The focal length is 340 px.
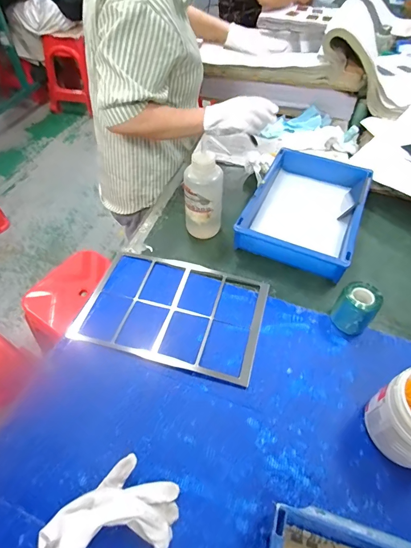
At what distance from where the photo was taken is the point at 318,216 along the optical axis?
703 mm

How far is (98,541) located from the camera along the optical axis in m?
0.38

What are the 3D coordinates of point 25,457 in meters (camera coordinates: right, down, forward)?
(-0.231, 0.236, 0.431)

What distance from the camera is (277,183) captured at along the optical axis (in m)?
0.78

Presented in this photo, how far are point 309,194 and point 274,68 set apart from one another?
0.44 m

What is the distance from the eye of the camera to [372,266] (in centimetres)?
63.4

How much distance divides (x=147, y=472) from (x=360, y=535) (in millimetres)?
244

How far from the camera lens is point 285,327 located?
55.3 centimetres

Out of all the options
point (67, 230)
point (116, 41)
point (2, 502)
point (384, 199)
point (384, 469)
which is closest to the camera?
point (2, 502)

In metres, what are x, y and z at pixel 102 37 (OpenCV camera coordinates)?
(-0.187, -0.432, 0.614)

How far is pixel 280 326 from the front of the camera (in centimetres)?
55.4

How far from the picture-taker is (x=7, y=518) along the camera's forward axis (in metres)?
0.39

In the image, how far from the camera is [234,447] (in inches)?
17.39

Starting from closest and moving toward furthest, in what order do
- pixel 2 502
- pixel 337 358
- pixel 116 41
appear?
pixel 2 502 → pixel 337 358 → pixel 116 41

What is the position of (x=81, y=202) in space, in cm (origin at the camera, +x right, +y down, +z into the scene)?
(-74.8, -43.5, 203.6)

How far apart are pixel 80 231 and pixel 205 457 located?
162.4 cm

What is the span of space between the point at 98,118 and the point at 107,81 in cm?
16.9

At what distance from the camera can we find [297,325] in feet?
1.82

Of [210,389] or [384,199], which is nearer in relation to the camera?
[210,389]

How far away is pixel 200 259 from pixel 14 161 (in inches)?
83.58

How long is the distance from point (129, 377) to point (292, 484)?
25.9 cm

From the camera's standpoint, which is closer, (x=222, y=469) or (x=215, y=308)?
(x=222, y=469)

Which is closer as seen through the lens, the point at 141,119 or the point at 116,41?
the point at 116,41
